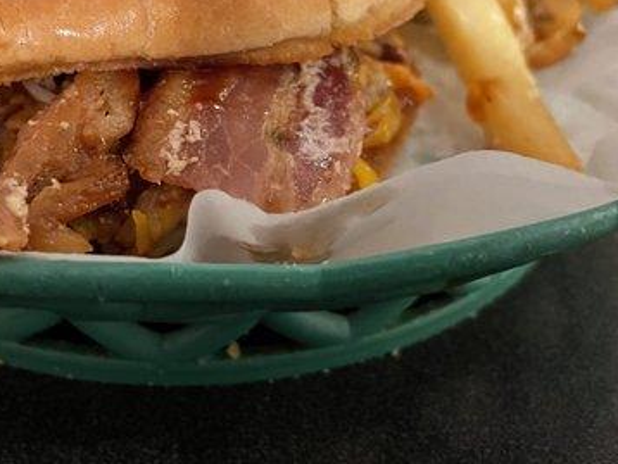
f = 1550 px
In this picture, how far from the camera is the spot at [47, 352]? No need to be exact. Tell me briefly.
Looks like 277 millimeters.
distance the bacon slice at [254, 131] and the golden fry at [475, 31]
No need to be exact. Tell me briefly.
Looks like 71 millimeters.
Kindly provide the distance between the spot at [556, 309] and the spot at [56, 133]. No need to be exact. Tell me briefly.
Looks like 107 millimeters.
